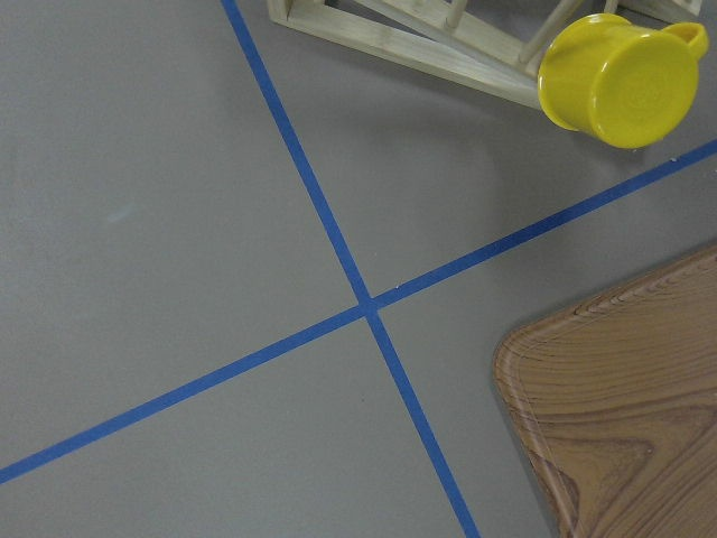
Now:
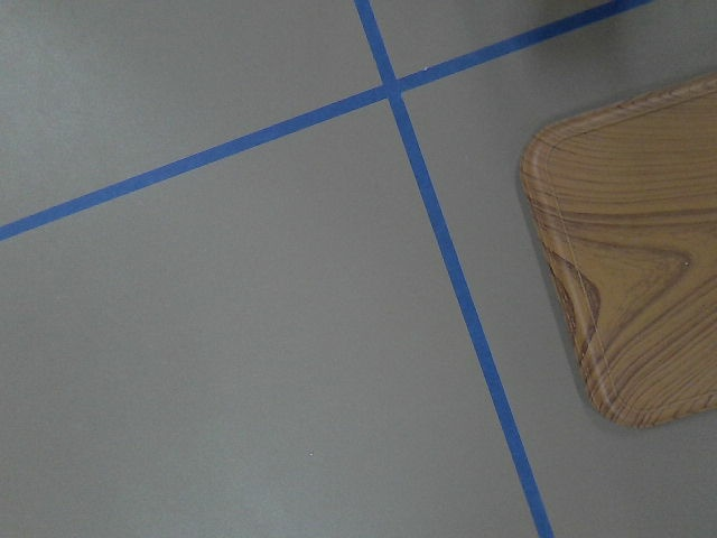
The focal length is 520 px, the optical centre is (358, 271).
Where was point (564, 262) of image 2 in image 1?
[543, 461]
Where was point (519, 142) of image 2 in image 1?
[489, 348]
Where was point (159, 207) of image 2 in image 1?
[150, 442]
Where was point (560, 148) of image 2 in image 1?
[528, 357]
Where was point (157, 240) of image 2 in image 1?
[150, 474]
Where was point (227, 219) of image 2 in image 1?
[220, 446]
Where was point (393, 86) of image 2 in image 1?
[369, 305]
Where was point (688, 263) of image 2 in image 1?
[651, 450]
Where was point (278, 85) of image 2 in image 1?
[259, 313]
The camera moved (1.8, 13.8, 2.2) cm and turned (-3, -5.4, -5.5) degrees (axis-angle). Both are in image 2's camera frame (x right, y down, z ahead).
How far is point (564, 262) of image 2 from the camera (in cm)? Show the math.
Same point in image 1: (543, 461)
Lens distortion: small
Corrected for the turn = (543, 461) rotated by (3, 5.4, 5.5) degrees = (578, 457)
Shift in y = 457 - 262 = 195 px
Pixels from centre = 457 - 271 = 186 px
Depth = (focal length * move down - pixels from centre * move ahead) / shift = (520 * 13.8 - 186 * 2.2) / 195 = (7176 - 409.2) / 195 = 6766.8 / 195 = 34.7 cm
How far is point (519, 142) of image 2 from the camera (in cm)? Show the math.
Same point in image 1: (489, 348)
Lens distortion: small
Corrected for the turn = (489, 348) rotated by (3, 5.4, 5.5) degrees = (534, 337)
Shift in y = 337 - 142 = 195 px
Pixels from centre = 337 - 271 = 66 px
Depth = (focal length * move down - pixels from centre * move ahead) / shift = (520 * 13.8 - 66 * 2.2) / 195 = (7176 - 145.2) / 195 = 7030.8 / 195 = 36.1 cm
